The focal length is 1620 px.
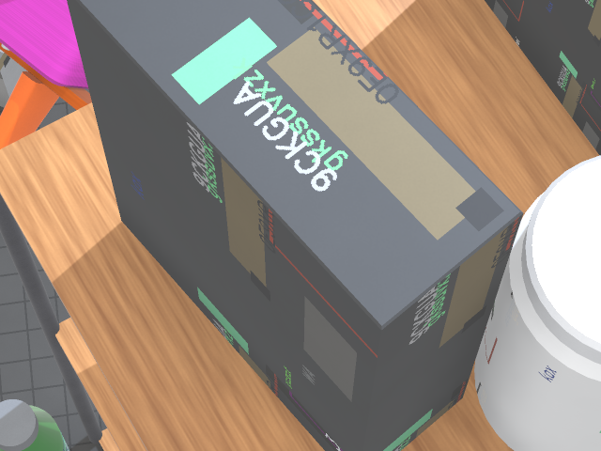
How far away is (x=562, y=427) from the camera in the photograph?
60.6cm

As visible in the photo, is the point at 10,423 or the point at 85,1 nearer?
the point at 85,1

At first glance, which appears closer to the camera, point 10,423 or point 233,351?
point 233,351

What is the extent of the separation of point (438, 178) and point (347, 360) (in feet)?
0.247

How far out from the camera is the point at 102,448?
113.2 cm

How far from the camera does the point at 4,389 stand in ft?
3.773

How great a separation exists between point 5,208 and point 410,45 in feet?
0.669

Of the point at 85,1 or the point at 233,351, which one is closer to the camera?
the point at 85,1

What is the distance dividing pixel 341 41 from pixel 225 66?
3.8cm

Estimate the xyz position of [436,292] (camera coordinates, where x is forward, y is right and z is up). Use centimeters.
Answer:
(49.4, 4.2, -2.1)

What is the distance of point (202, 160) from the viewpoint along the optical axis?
20.65 inches

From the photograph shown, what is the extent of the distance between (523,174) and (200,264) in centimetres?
16.7

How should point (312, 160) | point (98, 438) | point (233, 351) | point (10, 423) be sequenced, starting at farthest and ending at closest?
1. point (98, 438)
2. point (10, 423)
3. point (233, 351)
4. point (312, 160)

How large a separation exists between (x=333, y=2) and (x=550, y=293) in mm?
254

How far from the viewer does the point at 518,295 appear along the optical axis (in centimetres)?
55.9

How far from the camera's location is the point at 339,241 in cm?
49.2

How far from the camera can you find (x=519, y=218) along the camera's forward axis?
1.635 feet

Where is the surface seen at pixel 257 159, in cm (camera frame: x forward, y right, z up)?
(50.2, -1.3, 2.1)

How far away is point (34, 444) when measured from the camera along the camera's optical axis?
39.66 inches

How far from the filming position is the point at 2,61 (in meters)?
1.172

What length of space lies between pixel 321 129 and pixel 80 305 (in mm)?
220

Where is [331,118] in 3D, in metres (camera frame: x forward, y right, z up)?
(0.508, 0.010, 0.033)

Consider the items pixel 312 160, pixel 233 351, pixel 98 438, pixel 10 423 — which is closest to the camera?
pixel 312 160
